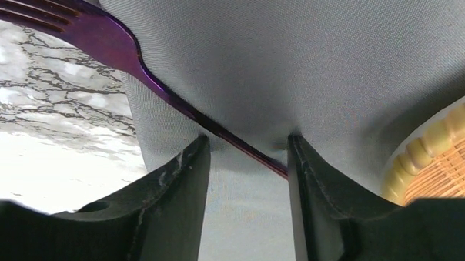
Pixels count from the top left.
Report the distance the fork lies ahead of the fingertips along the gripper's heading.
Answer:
0.9 cm
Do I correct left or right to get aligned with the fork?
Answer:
left
